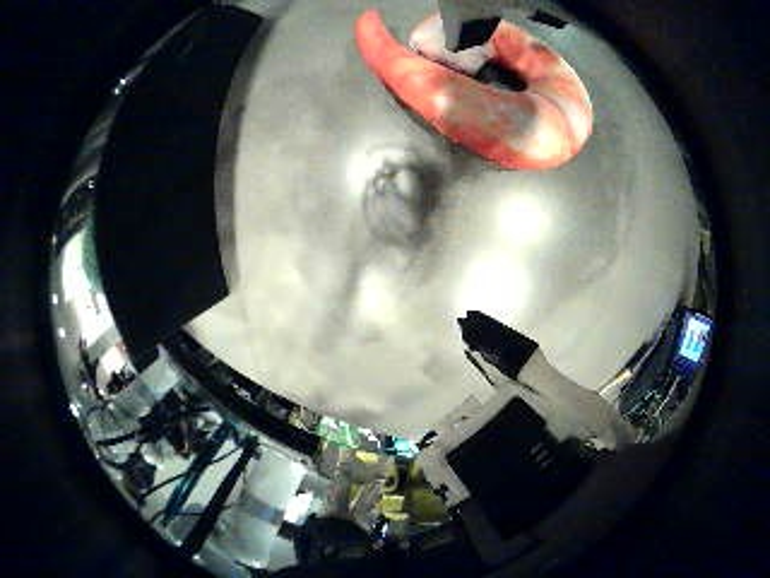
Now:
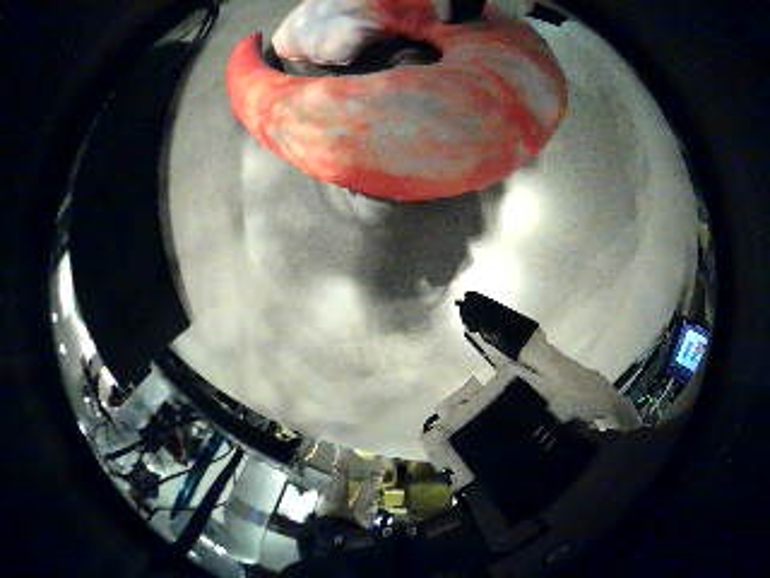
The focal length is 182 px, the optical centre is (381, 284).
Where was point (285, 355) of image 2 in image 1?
[360, 314]
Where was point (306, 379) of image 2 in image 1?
[375, 342]
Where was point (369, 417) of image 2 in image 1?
[427, 386]
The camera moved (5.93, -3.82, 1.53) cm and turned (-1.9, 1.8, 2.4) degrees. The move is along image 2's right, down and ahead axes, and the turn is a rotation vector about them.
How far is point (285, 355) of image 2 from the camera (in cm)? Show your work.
In image 1: (360, 314)
Lens distortion: too large to triangulate
Depth by eye: about 13.7 cm
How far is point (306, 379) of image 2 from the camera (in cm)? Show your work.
In image 1: (375, 342)
Lens distortion: too large to triangulate
Depth by eye: about 14.7 cm
